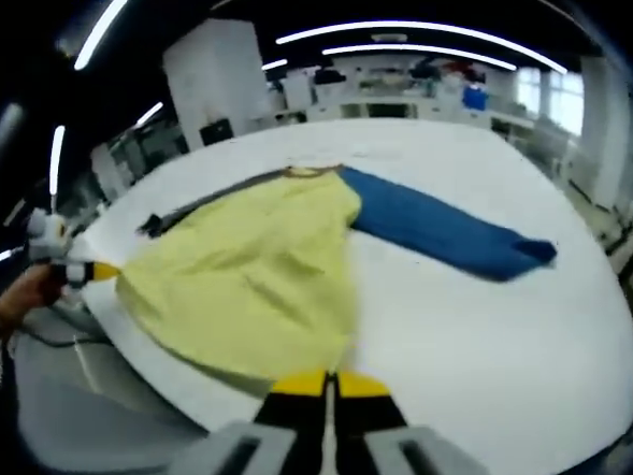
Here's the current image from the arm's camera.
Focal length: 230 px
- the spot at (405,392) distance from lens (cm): 13
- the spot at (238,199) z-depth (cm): 41
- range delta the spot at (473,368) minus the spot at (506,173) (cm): -26
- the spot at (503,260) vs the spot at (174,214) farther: spot at (174,214)
